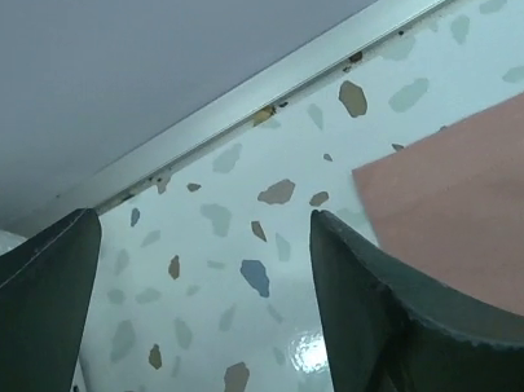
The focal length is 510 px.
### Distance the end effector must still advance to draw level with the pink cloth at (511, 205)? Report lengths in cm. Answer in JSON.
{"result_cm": 3.8}

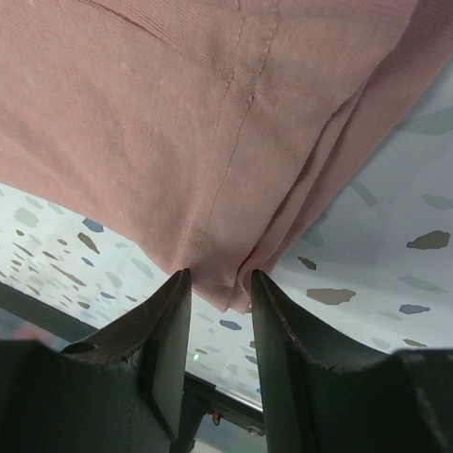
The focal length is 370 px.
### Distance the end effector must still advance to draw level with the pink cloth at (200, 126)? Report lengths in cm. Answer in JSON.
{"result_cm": 0.9}

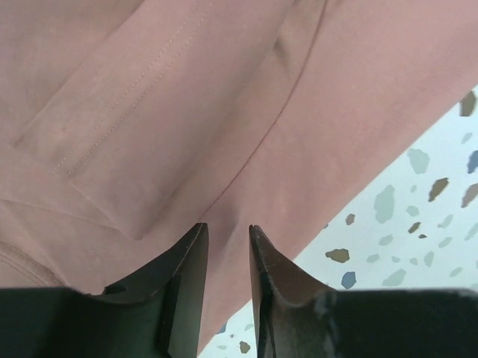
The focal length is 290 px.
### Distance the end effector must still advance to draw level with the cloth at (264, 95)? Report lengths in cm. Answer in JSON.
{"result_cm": 5.4}

